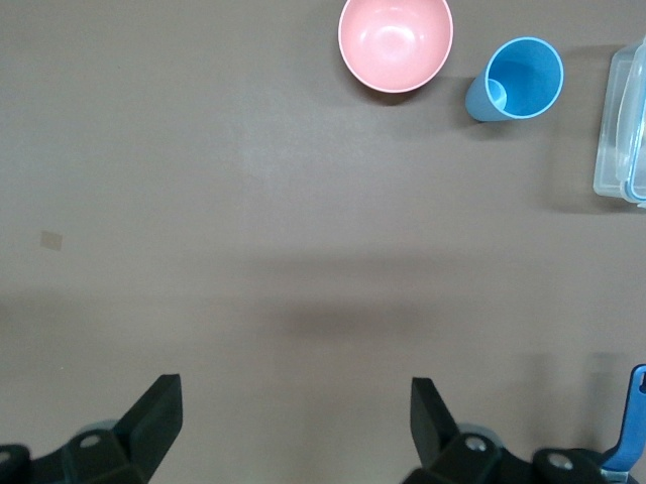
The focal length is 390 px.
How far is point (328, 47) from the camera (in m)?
0.52
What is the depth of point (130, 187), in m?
0.55
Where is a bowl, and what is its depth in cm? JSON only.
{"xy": [394, 40], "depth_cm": 49.9}
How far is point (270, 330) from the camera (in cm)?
56.9
